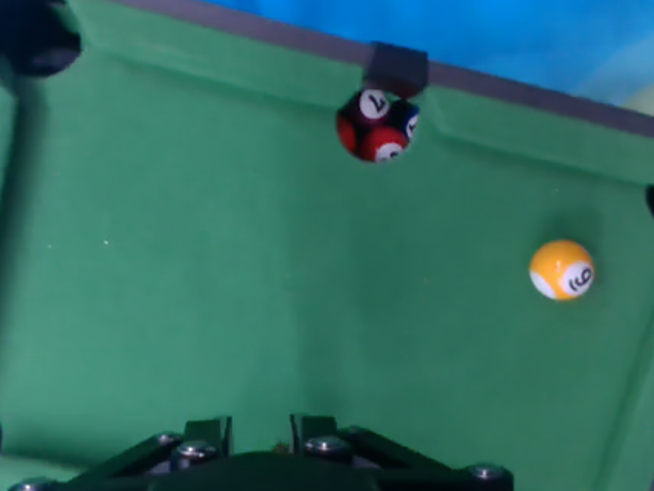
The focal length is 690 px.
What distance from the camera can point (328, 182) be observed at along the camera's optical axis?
303 millimetres

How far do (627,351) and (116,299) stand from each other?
0.772ft

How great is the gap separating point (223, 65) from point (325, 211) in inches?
3.01

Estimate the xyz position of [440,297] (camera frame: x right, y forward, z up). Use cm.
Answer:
(5.1, 31.9, -2.4)

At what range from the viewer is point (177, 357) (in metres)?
0.31

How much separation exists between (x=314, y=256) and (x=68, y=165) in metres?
0.11

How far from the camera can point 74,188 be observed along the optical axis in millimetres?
287

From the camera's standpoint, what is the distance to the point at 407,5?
349 mm

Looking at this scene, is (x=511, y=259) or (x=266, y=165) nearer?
(x=266, y=165)

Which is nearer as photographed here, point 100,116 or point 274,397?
point 100,116

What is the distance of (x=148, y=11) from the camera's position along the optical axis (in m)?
0.27

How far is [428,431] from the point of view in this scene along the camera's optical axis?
0.33 m

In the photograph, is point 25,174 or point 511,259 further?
point 511,259

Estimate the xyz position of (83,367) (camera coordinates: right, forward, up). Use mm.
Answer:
(-107, 300, -54)

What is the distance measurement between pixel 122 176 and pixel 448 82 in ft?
0.46

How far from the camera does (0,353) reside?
29.3cm

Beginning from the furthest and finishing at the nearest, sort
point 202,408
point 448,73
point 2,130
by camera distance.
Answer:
point 202,408 → point 448,73 → point 2,130

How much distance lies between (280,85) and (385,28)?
96 millimetres

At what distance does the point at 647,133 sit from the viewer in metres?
0.30

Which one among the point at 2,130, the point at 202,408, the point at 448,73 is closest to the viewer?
the point at 2,130

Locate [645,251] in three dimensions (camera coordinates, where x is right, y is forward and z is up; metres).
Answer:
(0.144, 0.330, -0.003)

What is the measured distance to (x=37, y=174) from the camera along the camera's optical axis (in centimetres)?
28.4
